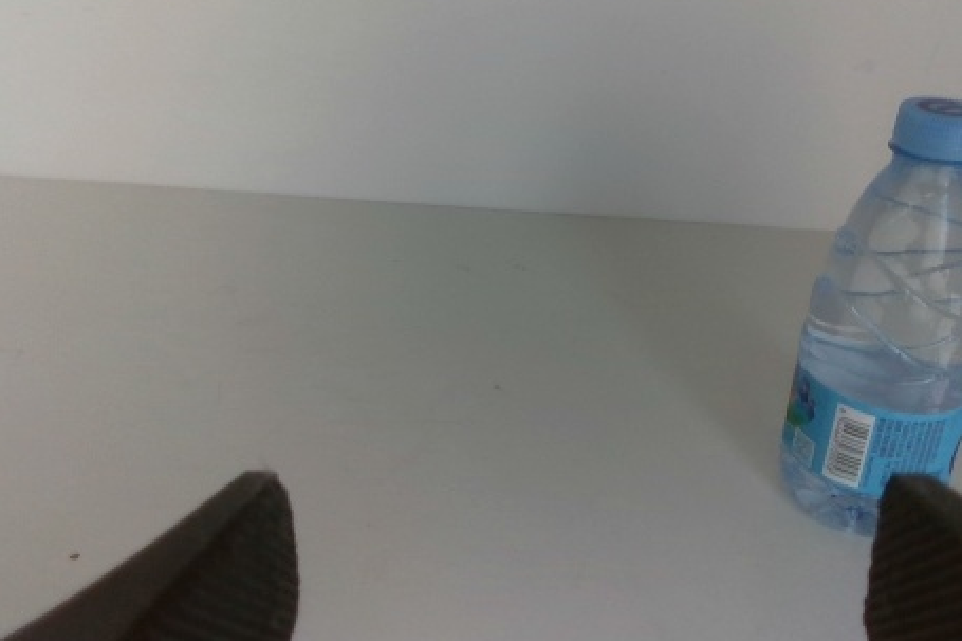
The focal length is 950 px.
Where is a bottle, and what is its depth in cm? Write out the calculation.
Pixel: (893, 345)
Edges: (850, 529), (952, 99)
Span in pixels = √((952 - 850)² + (529 - 99)²) = 442 px
True span ≈ 16.4 cm
Distance = focal length · true span / span in pixels = 950 · 16.4 / 442 = 35.2 cm
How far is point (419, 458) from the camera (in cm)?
40.6
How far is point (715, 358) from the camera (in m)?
0.49
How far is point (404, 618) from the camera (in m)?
0.33
